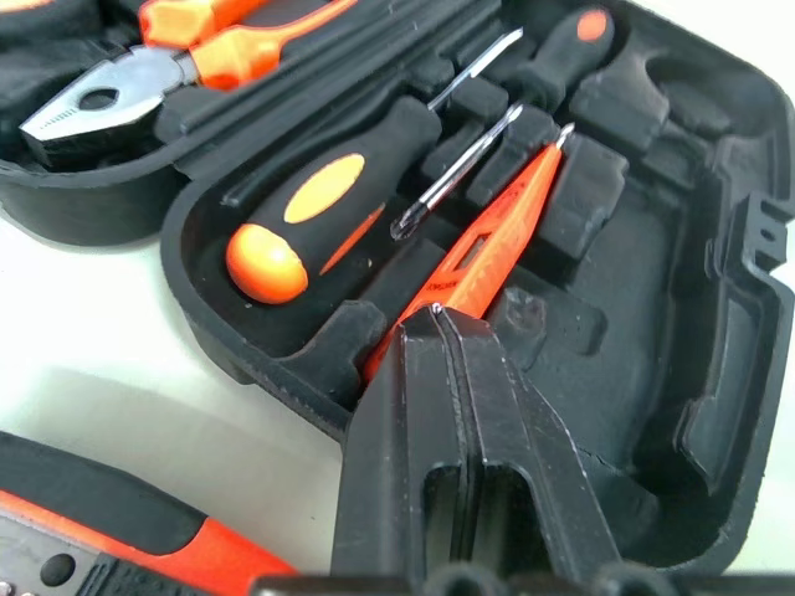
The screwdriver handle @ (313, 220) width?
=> Probably around 20 mm.
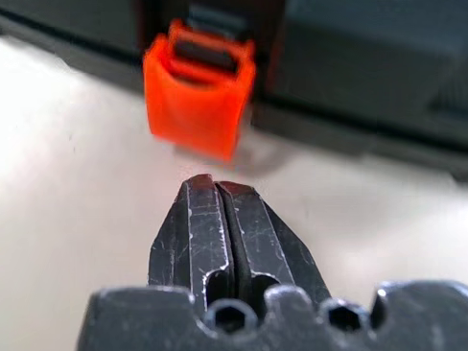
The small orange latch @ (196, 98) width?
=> Probably around 24 mm.
